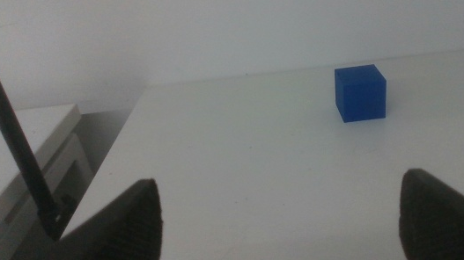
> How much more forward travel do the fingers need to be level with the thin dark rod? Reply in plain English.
The gripper's remaining advance to be level with the thin dark rod is 30.1 centimetres.
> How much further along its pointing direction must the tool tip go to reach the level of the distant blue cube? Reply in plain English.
Along the gripper's pointing direction, the distant blue cube lies ahead of the fingertips by 33.6 centimetres.
